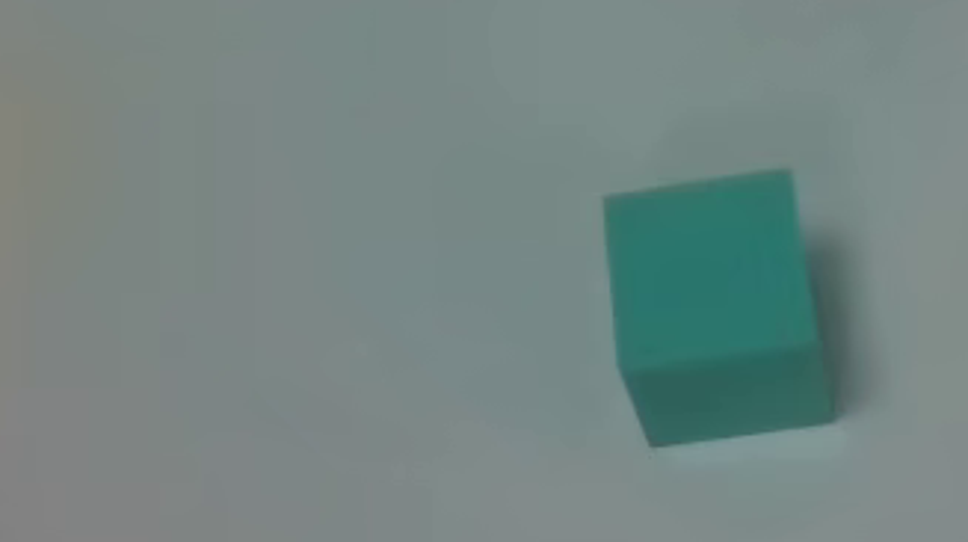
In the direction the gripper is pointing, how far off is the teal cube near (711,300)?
0.21 m
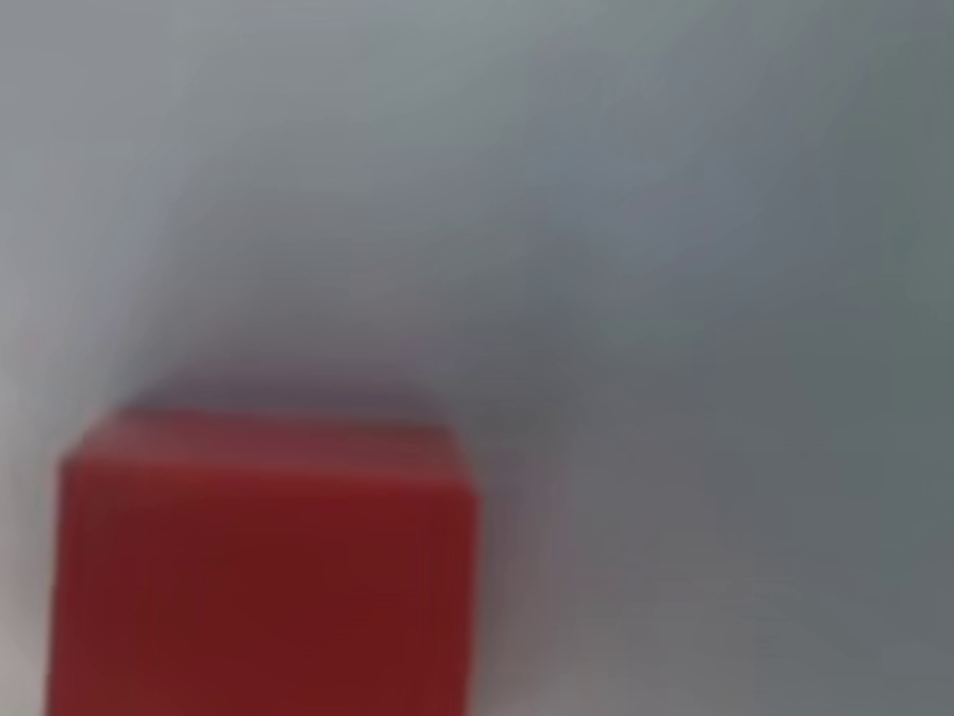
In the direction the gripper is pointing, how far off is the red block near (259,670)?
0.03 m
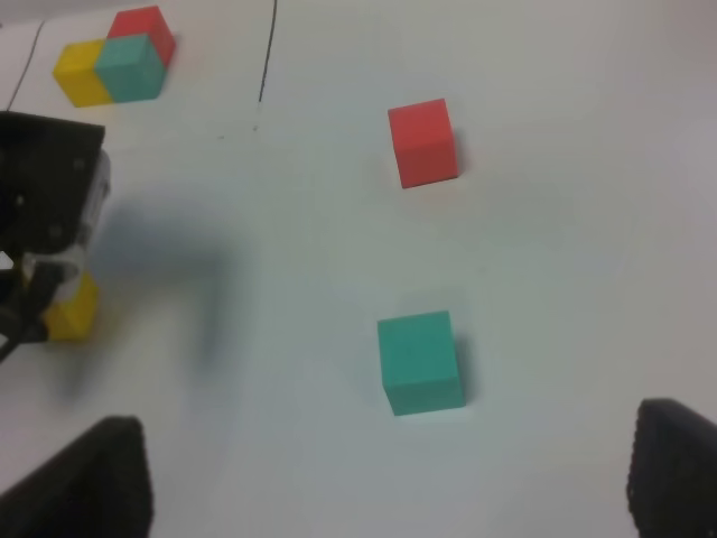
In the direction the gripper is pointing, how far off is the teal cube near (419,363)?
0.21 m
